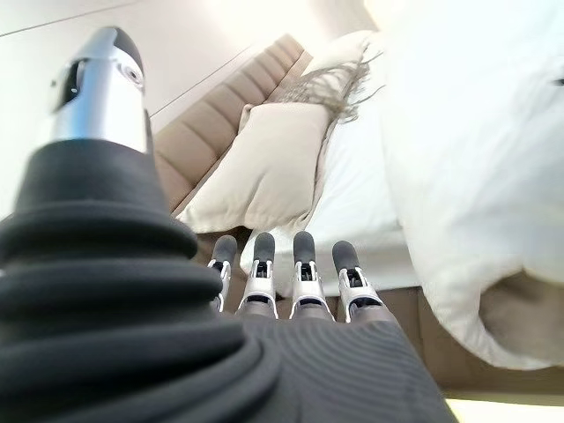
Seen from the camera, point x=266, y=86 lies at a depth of 132 cm.
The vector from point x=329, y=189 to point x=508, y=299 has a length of 43 cm.
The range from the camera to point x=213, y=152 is 97 cm.
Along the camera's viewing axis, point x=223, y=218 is 76 cm out.
